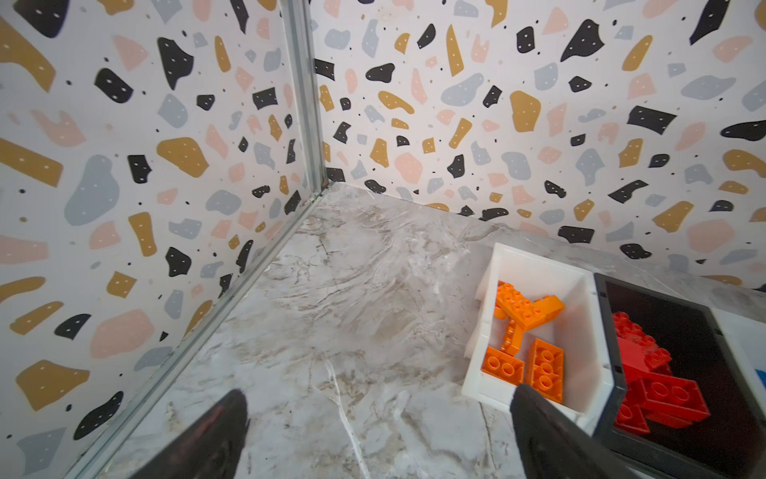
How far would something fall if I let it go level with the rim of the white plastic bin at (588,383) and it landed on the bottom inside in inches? about 3 inches
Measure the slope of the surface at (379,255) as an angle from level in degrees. about 0 deg
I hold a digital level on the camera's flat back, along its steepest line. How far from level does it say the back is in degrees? about 47 deg
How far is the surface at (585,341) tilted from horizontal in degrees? about 90 deg
